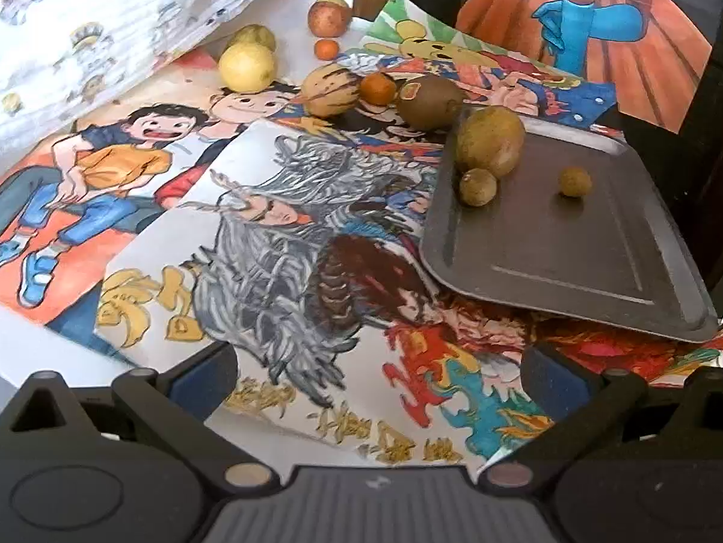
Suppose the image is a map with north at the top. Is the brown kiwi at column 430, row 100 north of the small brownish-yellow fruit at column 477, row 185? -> yes
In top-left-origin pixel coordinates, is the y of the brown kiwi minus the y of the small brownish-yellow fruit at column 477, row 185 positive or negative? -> negative
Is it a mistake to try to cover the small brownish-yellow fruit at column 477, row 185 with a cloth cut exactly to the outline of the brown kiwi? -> no
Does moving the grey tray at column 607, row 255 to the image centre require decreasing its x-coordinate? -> yes
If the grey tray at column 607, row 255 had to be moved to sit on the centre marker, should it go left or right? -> left
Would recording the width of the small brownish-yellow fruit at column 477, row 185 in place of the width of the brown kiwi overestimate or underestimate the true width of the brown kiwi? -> underestimate
